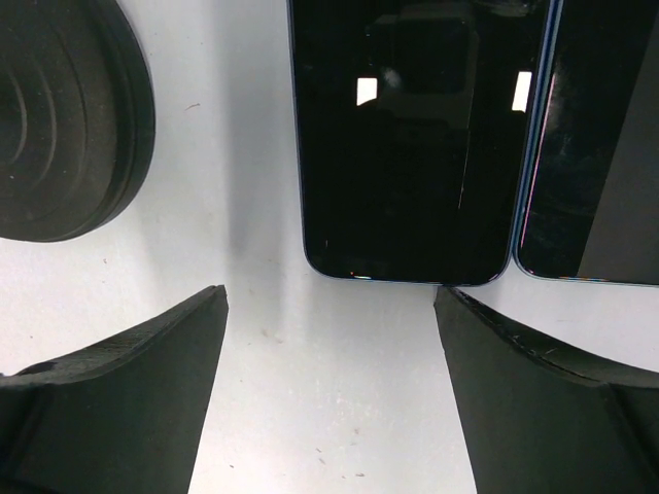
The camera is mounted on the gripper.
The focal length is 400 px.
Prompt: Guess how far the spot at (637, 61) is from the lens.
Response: ~10.6 centimetres.

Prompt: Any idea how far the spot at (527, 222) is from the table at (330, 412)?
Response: ~11.9 centimetres.

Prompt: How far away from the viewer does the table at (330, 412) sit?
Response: ~18.5 centimetres.

